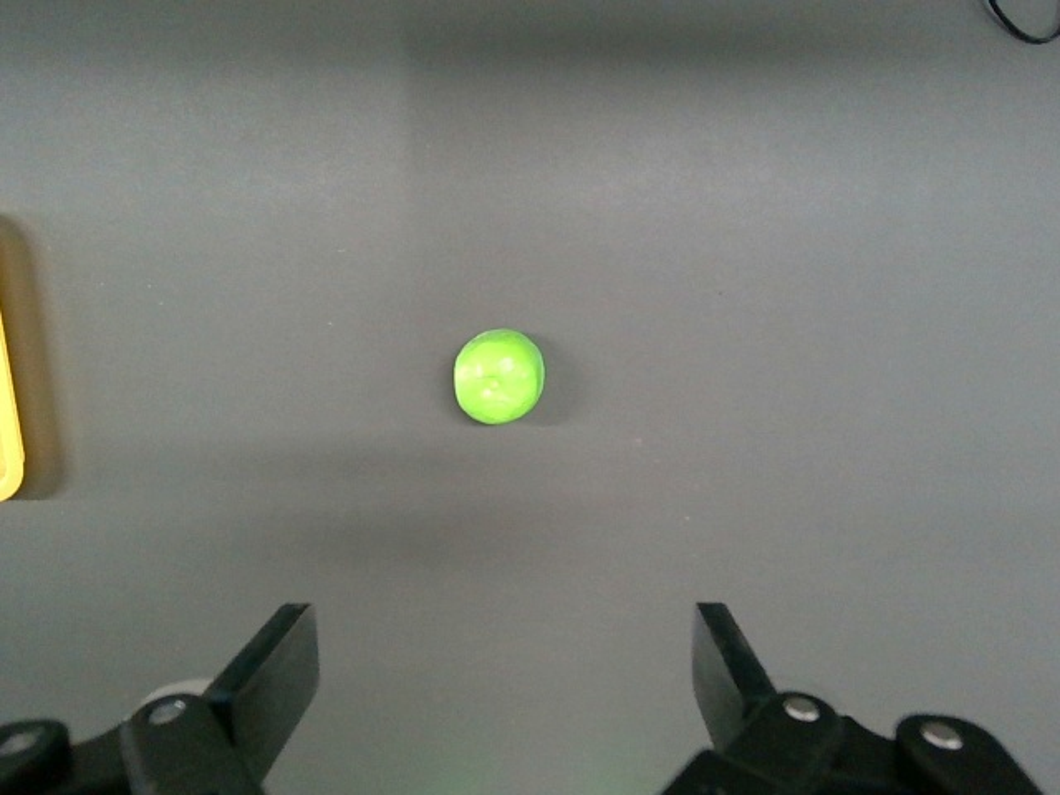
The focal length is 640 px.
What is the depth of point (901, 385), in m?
0.557
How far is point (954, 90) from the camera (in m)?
0.507
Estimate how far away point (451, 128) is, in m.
0.527
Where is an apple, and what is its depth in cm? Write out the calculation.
Pixel: (501, 376)
Edges: (492, 329), (505, 423)
Span in the image = sqrt((505 - 492)**2 + (423 - 329)**2) = 95 px
Physical span ~ 7.5 cm
Distance from the camera = focal length * physical span / span in the image = 640 * 7.5 / 95 = 50.5 cm
